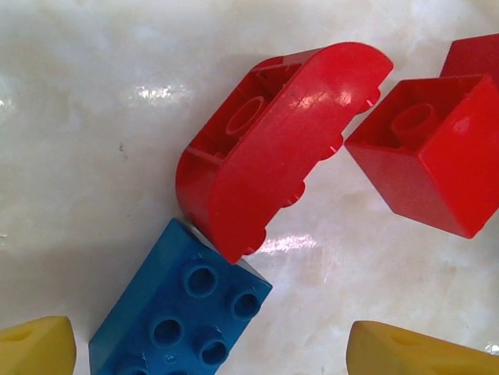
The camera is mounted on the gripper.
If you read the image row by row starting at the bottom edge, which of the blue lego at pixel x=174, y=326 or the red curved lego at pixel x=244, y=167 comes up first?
the blue lego
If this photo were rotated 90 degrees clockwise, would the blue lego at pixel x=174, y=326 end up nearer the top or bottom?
top
